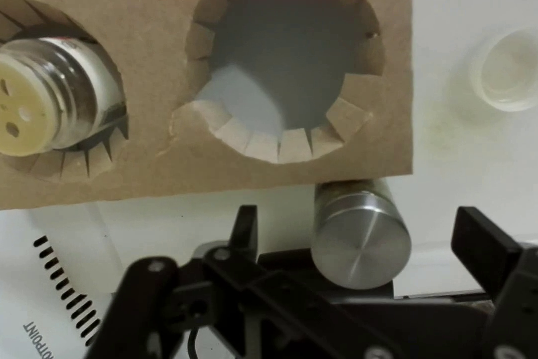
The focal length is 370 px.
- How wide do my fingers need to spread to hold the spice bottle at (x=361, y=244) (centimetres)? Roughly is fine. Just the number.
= 4
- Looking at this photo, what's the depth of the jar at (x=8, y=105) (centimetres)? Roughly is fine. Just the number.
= 14
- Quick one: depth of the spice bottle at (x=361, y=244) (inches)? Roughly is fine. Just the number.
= 6
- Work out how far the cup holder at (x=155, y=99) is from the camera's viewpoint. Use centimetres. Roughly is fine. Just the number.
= 16
